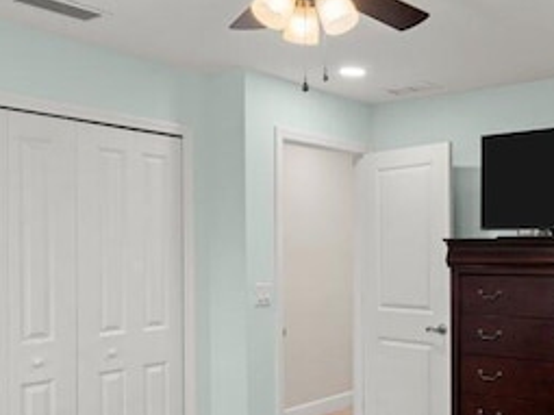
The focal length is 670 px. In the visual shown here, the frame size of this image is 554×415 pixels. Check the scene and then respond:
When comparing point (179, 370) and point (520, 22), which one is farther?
point (179, 370)

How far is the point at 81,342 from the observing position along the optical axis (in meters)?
3.69

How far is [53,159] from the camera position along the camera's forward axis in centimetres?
364

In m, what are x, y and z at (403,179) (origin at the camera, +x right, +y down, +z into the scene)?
(0.84, -0.19, 4.37)

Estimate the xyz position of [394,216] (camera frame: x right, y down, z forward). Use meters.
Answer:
(0.79, 0.06, 4.42)

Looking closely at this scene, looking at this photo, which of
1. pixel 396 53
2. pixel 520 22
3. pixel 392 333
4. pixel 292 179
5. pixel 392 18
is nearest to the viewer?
pixel 392 18

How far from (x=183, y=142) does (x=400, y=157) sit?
1.34m

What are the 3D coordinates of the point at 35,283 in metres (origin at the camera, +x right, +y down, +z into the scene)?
(-1.10, 0.37, 3.55)

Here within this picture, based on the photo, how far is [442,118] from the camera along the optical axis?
4423mm

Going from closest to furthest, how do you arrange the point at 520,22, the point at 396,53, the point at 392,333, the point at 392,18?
the point at 392,18 < the point at 520,22 < the point at 396,53 < the point at 392,333

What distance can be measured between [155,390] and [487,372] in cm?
185

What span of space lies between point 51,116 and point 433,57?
1.94 metres

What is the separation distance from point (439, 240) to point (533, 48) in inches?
52.9

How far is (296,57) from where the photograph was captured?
3738 millimetres

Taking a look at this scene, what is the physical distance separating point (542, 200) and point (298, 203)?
9.02ft

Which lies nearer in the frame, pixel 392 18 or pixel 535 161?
pixel 392 18

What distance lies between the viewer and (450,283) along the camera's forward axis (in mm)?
3855

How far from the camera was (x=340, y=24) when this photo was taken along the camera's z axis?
1.98 m

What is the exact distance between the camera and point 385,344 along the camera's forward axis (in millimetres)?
4471

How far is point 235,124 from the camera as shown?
4.04 m

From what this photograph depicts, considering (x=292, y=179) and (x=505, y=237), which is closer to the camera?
(x=505, y=237)

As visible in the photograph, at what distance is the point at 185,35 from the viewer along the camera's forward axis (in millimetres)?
3500

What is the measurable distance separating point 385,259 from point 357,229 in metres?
0.32
